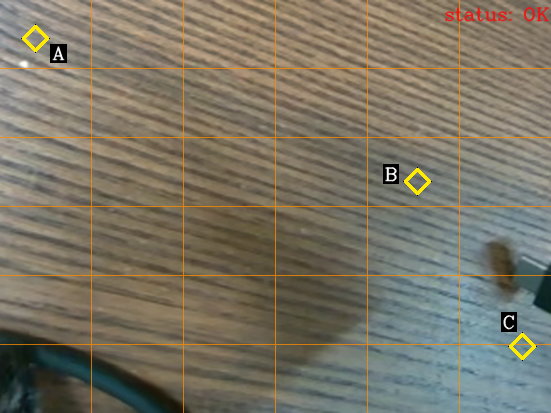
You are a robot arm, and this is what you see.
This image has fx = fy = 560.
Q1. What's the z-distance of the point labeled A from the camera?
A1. approximately 0.10 meters

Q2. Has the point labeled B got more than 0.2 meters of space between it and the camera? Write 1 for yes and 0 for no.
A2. 0

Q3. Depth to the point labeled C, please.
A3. approximately 0.13 meters

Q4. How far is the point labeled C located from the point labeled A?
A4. approximately 0.13 meters

